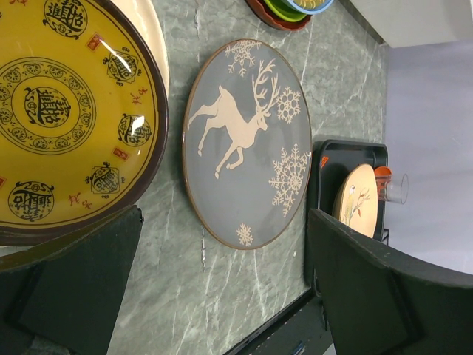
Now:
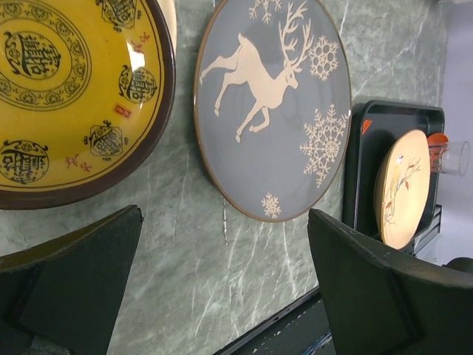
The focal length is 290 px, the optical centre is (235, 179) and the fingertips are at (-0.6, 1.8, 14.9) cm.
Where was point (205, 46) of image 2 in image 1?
[193, 96]
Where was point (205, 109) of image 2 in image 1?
[190, 150]
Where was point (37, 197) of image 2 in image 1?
[43, 234]
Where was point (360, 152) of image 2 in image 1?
[319, 184]
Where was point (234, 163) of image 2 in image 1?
[213, 197]
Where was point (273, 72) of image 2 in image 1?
[246, 117]
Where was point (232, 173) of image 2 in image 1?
[211, 206]
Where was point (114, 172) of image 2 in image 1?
[111, 209]
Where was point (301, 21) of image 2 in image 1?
[270, 74]
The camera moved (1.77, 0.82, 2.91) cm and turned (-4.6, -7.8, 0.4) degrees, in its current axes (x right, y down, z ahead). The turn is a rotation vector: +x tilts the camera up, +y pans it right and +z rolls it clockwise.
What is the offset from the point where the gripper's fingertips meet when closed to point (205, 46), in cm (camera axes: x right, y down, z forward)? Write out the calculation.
Match in image 1: (193, 96)
Lens distortion: small
Without the rotation = (193, 96) rotated by (4.6, 7.8, -0.4) degrees = (232, 71)
Disparity in x = 232 - 205 = 27 px
Pixels from centre = 232 - 235 = -3 px
Depth = (focal length * move right - pixels from centre * move ahead) / disparity = (290 * 1.77 - (-3) * 2.91) / 27 = (513.3 - (-8.73)) / 27 = 522.03 / 27 = 19.3 cm
Right of the camera = (x - centre x) * depth / focal length = (205 - 235) * 19.3 / 290 = -2.0 cm
Down from the camera = (y - centre y) * depth / focal length = (46 - 179) * 19.3 / 290 = -8.9 cm
Offset = (right, down, depth) - fingertips = (-2.0, -8.9, 19.3) - (-0.6, 1.8, 14.9) = (-1.4, -10.7, 4.4) cm
Would the fingertips close on that exact spot? no
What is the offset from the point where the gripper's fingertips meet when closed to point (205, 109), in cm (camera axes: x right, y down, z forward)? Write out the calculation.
Match in image 1: (190, 150)
Lens distortion: small
Without the rotation = (190, 150) rotated by (4.6, 7.8, -0.4) degrees = (229, 127)
Disparity in x = 229 - 205 = 24 px
Pixels from centre = 229 - 235 = -6 px
Depth = (focal length * move right - pixels from centre * move ahead) / disparity = (290 * 1.77 - (-6) * 2.91) / 24 = (513.3 - (-17.46)) / 24 = 530.76 / 24 = 22.1 cm
Right of the camera = (x - centre x) * depth / focal length = (205 - 235) * 22.1 / 290 = -2.3 cm
Down from the camera = (y - centre y) * depth / focal length = (109 - 179) * 22.1 / 290 = -5.3 cm
Offset = (right, down, depth) - fingertips = (-2.3, -5.3, 22.1) - (-0.6, 1.8, 14.9) = (-1.7, -7.1, 7.2) cm
Would the fingertips close on that exact spot? no
